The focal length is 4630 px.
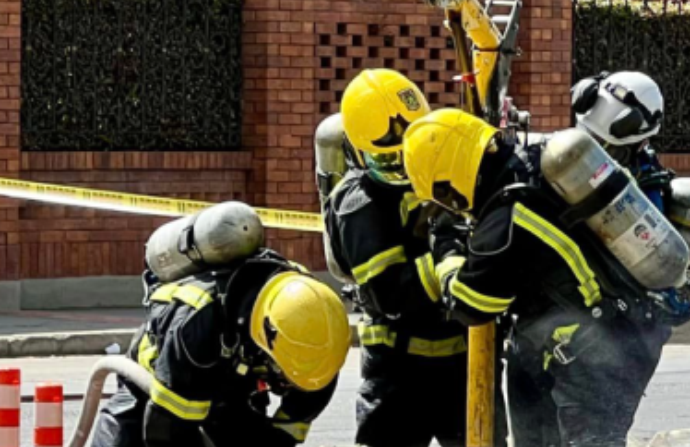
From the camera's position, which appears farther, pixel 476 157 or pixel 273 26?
pixel 273 26

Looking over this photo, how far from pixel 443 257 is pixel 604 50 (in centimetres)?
2719

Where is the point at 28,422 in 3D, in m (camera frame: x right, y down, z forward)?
(-1.68, 1.05, 24.51)

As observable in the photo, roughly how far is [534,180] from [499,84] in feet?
3.63

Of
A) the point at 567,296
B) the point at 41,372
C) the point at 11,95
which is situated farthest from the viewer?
the point at 11,95

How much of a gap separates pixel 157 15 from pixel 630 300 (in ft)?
76.0

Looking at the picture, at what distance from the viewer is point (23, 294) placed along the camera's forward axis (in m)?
36.1

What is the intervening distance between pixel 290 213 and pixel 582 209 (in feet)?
65.3

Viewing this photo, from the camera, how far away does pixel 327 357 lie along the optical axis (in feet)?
46.5

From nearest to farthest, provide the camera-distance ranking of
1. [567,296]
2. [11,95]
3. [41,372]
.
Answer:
[567,296], [41,372], [11,95]

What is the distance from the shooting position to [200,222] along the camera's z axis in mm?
14629

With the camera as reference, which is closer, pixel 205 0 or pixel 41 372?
pixel 41 372

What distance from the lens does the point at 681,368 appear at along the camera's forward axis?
31.5 meters

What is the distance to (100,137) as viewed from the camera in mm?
36916

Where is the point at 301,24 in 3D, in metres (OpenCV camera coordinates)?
(-0.36, -1.64, 38.32)

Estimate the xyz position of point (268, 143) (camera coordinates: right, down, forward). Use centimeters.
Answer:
(-63, -66, 3805)

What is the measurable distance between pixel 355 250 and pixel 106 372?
943mm

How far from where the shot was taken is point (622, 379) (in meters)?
14.2

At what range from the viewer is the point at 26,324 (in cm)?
3419

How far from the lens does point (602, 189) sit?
45.7ft

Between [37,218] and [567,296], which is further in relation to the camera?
[37,218]

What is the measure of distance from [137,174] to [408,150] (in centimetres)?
2265

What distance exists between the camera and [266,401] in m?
14.9
